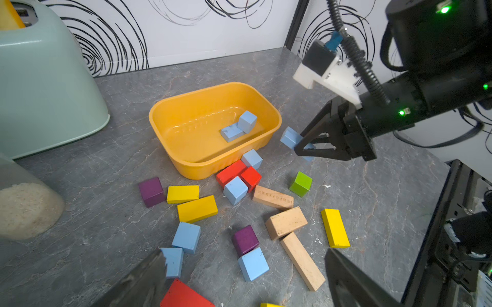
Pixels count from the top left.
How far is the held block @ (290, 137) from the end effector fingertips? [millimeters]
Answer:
220 mm.
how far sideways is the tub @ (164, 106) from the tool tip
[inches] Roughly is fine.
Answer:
6 in left.
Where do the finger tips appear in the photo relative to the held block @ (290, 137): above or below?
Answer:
Below.
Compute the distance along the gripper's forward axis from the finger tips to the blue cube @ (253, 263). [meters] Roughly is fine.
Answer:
0.08 m.
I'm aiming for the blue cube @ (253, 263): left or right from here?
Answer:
Right.
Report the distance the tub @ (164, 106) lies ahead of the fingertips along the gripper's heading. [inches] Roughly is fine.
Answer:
11 in.
